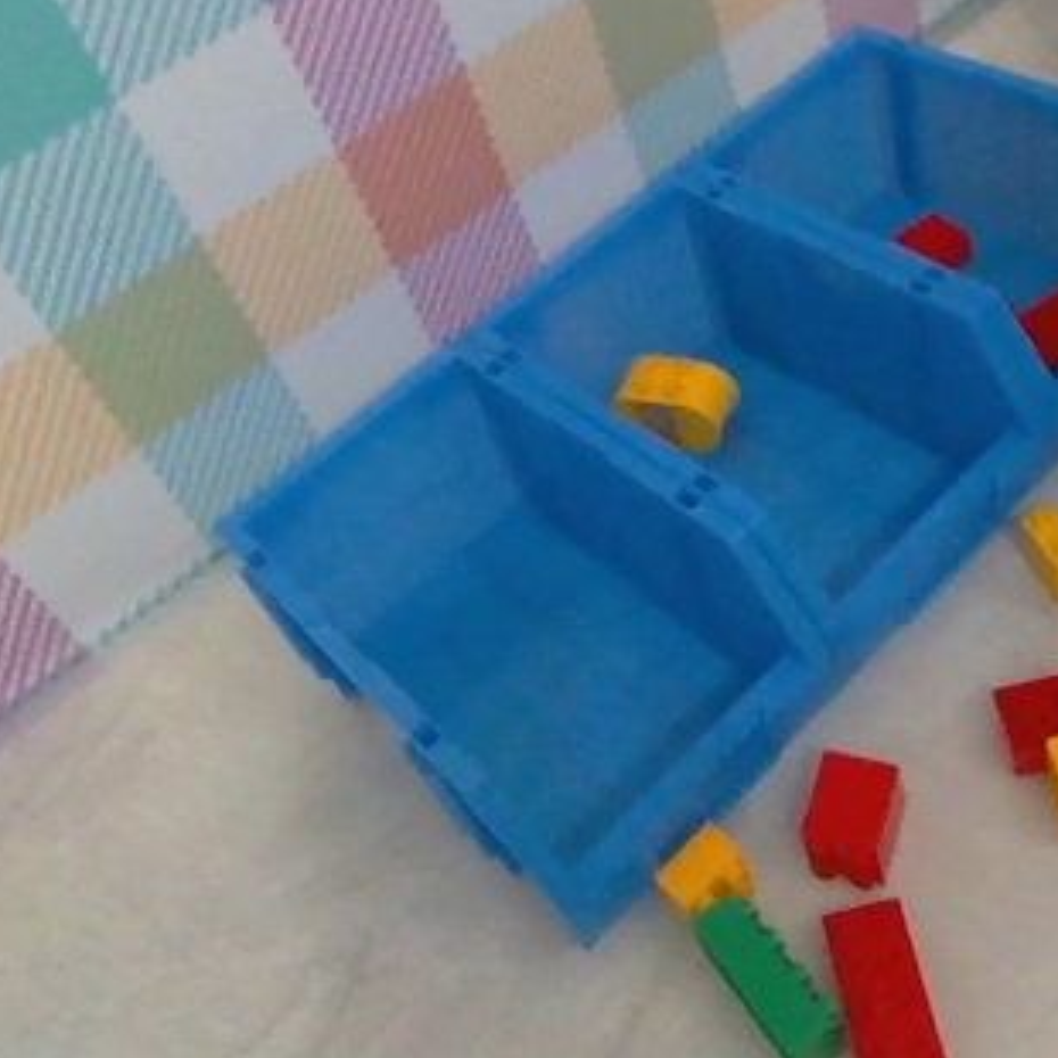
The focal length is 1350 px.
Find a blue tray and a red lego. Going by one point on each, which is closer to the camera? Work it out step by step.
Blue tray: at (598, 616), depth ≈ 66.4 cm
Red lego: at (885, 1001), depth ≈ 48.8 cm
Comparison: 48.8 < 66.4
Answer: red lego
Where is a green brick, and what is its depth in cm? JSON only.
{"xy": [773, 984], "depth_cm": 49.2}
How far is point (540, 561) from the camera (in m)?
0.70
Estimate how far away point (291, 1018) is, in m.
0.56
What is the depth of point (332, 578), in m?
0.67
